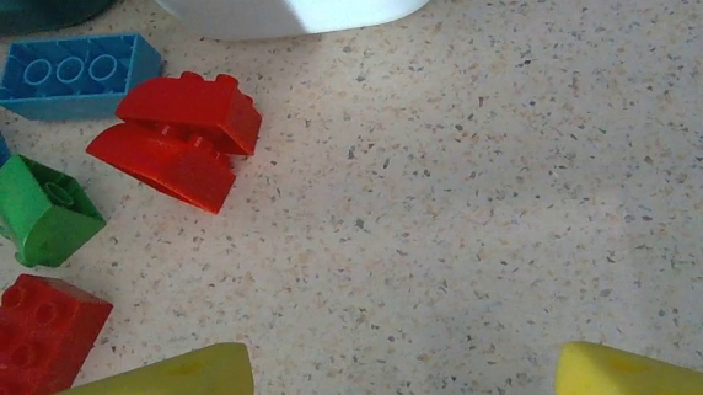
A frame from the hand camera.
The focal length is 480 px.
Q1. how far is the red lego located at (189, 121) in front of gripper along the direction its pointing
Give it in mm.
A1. Roughly 111 millimeters.

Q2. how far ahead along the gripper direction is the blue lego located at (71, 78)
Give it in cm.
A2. Roughly 15.2 centimeters.

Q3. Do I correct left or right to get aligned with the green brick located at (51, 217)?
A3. Left.

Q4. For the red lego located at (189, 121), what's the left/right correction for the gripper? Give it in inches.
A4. 3.2 inches left.

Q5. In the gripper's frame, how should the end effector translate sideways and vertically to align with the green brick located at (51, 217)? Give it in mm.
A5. 137 millimeters left, 20 millimeters down.

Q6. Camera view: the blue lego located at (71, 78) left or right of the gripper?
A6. Left.

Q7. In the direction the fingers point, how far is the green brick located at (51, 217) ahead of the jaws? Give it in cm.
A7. Roughly 9.3 centimeters.

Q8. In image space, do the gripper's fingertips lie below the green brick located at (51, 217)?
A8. Yes.

